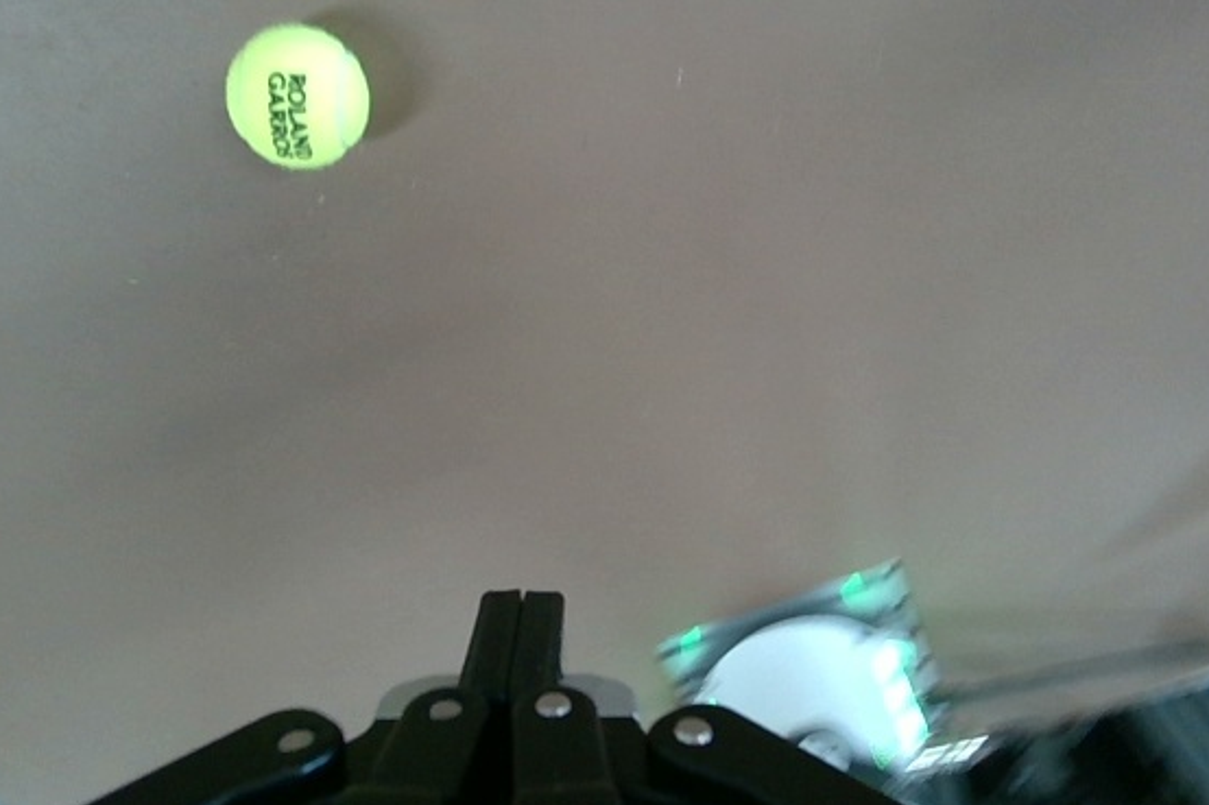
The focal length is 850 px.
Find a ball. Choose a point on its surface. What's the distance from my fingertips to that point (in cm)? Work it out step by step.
Where the fingertips would meet: at (523, 641), depth ≈ 16.4 cm
Ball: at (297, 97), depth ≈ 39.5 cm
Forward = object depth − fingertip depth = 39.5 − 16.4 = 23.1 cm
Right of the fingertips ≈ -12.0 cm
Down from the fingertips ≈ -16.7 cm
Distance = √(forward² + right² + down²) = √(23.1² + (-12.0)² + (-16.7)²) = 30.9 cm
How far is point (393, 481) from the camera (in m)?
0.578
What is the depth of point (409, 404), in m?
0.550
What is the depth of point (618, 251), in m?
0.506
